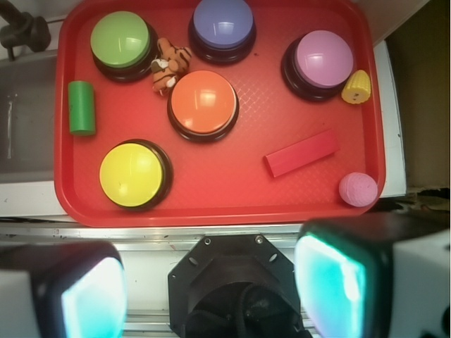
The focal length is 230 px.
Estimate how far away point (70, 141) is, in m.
0.292
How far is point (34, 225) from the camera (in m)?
0.290
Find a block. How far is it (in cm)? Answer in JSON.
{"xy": [302, 154], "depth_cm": 28.4}
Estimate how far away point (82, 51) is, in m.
0.301
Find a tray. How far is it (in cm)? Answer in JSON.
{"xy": [212, 207], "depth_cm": 29.3}
